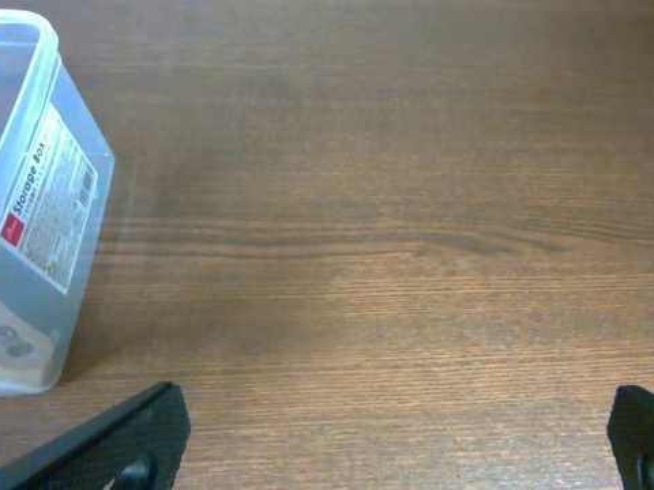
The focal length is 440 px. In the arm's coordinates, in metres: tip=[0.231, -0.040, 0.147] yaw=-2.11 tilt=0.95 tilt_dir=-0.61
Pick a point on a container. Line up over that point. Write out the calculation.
Container: at (36, 150)
Where the gripper would land: (362, 458)
Offset right in the image ≈ -0.166 m
Offset up in the image ≈ 0.125 m
Image right, in the arm's axes = (cos(yaw), sin(yaw)) = (cos(-2.11), sin(-2.11)) = (-0.513, -0.858)
Image up, in the arm's axes = (-sin(yaw), cos(yaw)) = (0.858, -0.513)
Move = offset right × image right + offset up × image up = -0.166 × (-0.513, -0.858) + 0.125 × (0.858, -0.513) = (0.192, 0.078) m
New position = tip + move = (0.231, -0.040) + (0.192, 0.078) = (0.423, 0.038) m
Length of the move = √(0.192² + 0.078²) = 0.207 m
Lined up already (within 0.02 m)? 0.207 ≥ 0.02, so no
